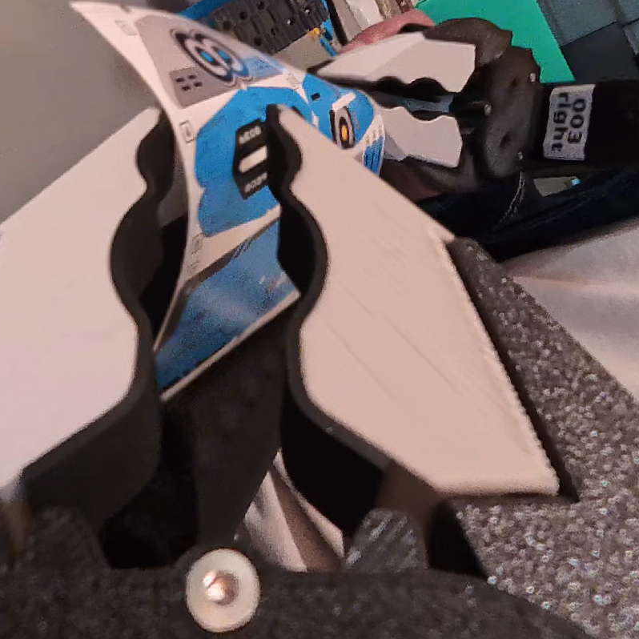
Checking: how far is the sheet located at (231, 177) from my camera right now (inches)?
Estimated at 5.6 in.
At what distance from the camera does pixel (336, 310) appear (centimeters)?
Approximately 8.6 cm.
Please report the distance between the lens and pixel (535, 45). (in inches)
Maybe 59.8 in.
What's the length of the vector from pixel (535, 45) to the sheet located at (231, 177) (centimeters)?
Somewhere around 160.6 cm.
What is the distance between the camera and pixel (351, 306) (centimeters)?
8.6 cm.
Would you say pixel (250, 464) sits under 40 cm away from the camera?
yes
